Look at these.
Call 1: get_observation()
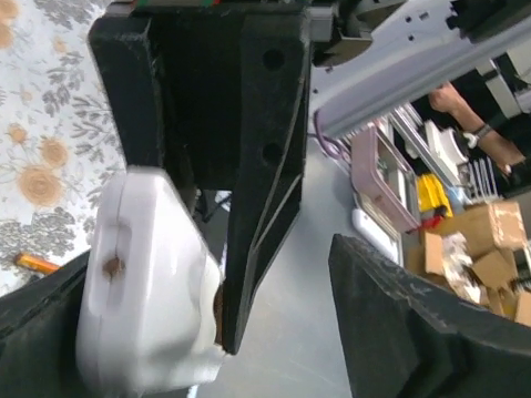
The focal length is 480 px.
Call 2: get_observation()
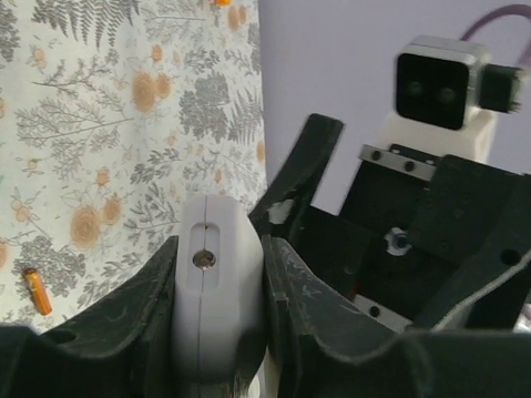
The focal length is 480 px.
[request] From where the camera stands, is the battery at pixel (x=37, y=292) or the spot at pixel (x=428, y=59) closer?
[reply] the spot at pixel (x=428, y=59)
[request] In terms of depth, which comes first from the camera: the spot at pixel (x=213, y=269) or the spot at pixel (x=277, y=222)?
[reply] the spot at pixel (x=213, y=269)
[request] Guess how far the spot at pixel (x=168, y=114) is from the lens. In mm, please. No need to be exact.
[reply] about 580 mm
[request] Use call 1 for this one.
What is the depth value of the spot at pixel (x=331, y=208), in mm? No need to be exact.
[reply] about 871 mm
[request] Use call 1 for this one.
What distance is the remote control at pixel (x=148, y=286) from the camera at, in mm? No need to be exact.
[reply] about 96 mm
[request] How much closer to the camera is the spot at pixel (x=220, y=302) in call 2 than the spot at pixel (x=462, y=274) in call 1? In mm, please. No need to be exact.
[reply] 3108 mm
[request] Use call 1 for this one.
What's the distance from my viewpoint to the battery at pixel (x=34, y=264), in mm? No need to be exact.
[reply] about 395 mm
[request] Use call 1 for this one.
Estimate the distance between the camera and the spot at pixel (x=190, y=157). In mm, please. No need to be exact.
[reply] about 206 mm
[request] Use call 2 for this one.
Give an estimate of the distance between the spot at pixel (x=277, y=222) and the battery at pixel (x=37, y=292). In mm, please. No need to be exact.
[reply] about 255 mm
